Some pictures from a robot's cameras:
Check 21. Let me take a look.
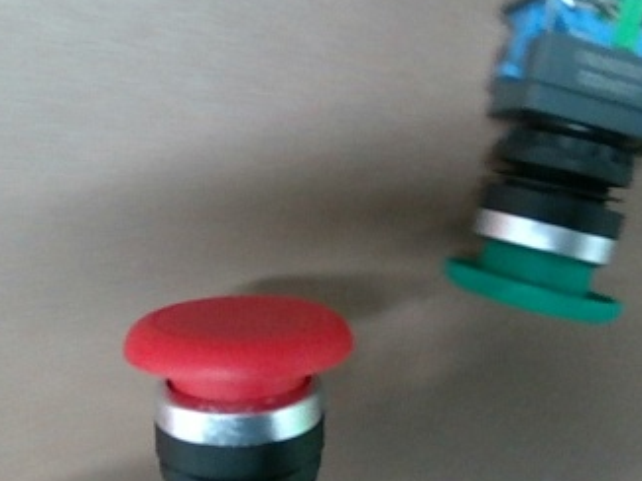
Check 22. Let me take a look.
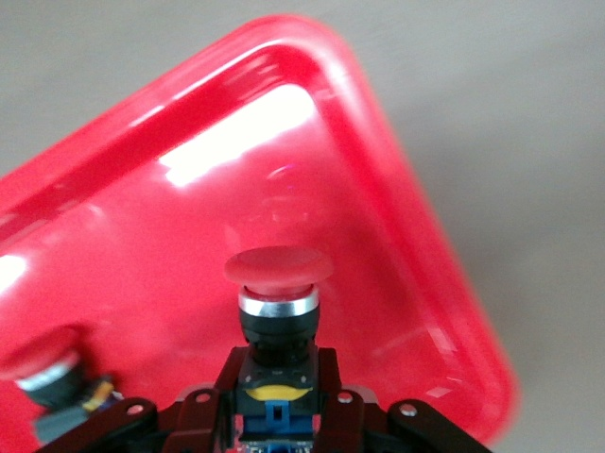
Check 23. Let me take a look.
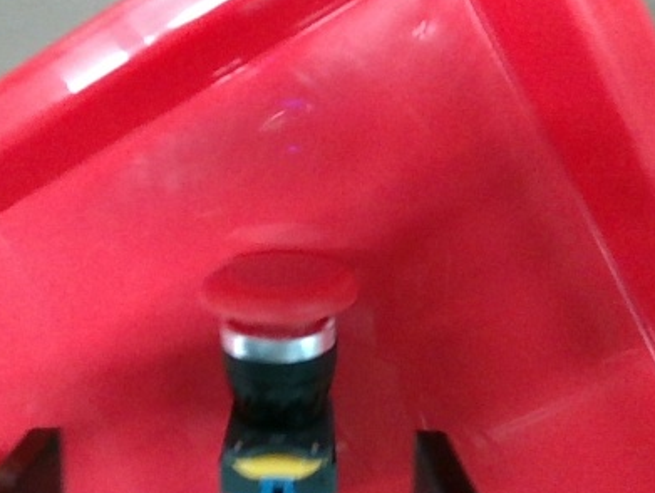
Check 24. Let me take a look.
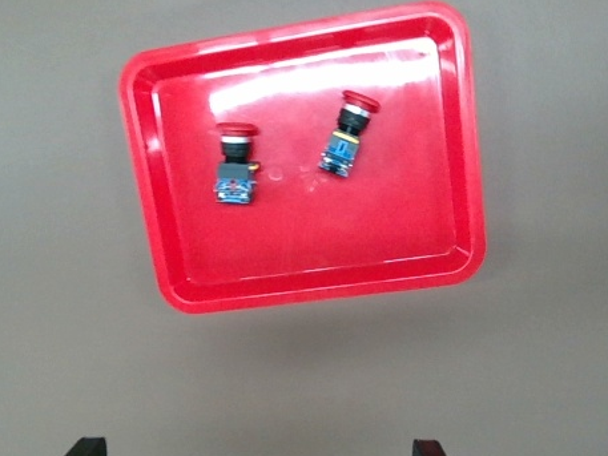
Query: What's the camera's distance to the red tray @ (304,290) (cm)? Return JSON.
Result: {"answer_cm": 51.9}
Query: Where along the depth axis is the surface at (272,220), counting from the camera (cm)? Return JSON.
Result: {"answer_cm": 53.7}
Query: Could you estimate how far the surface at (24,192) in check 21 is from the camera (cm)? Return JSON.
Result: {"answer_cm": 17.5}
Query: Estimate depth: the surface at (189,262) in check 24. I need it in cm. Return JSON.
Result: {"answer_cm": 54.9}
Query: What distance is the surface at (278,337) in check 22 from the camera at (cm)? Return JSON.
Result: {"answer_cm": 12.3}
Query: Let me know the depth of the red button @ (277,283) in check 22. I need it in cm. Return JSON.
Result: {"answer_cm": 12.0}
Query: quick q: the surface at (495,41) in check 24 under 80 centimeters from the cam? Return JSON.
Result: {"answer": true}
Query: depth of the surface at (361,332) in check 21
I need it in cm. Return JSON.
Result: {"answer_cm": 18.7}
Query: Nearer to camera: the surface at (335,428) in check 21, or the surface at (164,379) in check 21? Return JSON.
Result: {"answer": "surface at (164,379) in check 21"}
